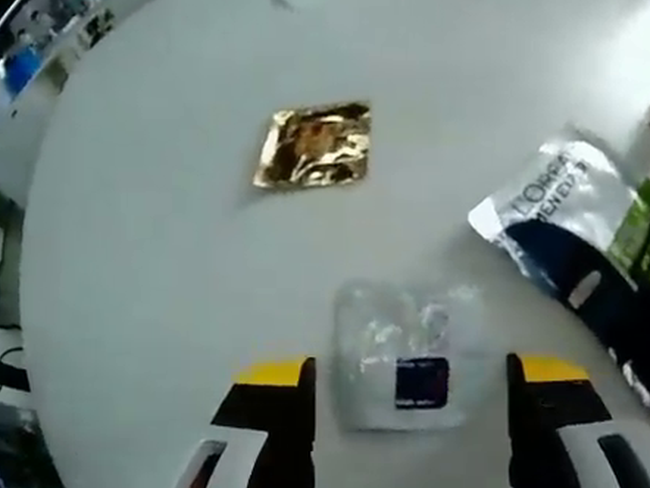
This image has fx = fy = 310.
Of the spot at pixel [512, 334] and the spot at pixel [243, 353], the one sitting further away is the spot at pixel [243, 353].
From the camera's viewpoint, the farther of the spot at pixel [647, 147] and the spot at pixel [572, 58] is the spot at pixel [572, 58].
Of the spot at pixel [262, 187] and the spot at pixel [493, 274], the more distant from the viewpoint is the spot at pixel [262, 187].
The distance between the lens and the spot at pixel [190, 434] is 128 mm.
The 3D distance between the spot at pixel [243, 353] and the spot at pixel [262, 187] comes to 88 mm.
